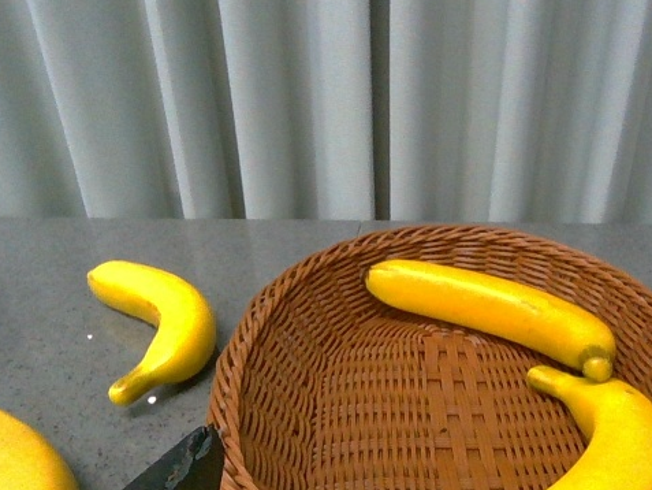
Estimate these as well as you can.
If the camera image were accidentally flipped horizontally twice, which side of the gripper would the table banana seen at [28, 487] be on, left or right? left
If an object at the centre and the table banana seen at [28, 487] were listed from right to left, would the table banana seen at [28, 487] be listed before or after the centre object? after
